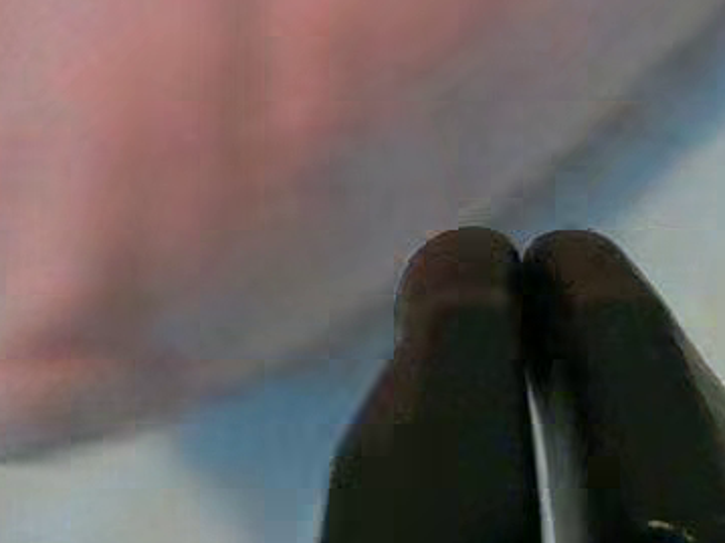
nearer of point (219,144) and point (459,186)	Point (219,144)
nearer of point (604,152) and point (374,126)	Point (374,126)
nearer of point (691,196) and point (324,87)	Point (324,87)
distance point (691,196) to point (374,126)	12.0 cm
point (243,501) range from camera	23.4 cm
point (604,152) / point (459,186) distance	7.9 cm
